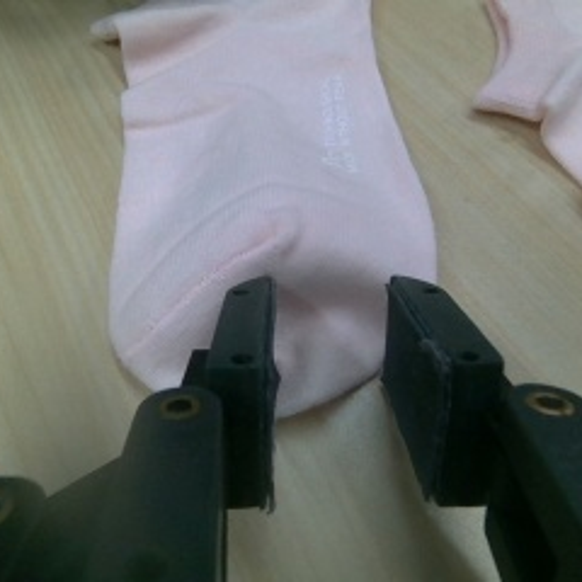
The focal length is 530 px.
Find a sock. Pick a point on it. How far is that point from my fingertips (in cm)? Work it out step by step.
Where the fingertips would meet: pixel (327, 321), depth ~ 11.2 cm
Sock: pixel (272, 187), depth ~ 11.6 cm
Ahead = object depth - fingertip depth = 11.6 - 11.2 = 0.4 cm
Right of the fingertips ~ -1.2 cm
Down from the fingertips ~ -2.9 cm
Straight-line distance = sqrt(ahead**2 + right**2 + down**2) = sqrt(0.4**2 + (-1.2)**2 + (-2.9)**2) = 3.2 cm
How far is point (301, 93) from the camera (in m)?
0.161
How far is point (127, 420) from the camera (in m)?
0.113
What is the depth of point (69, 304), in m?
0.129
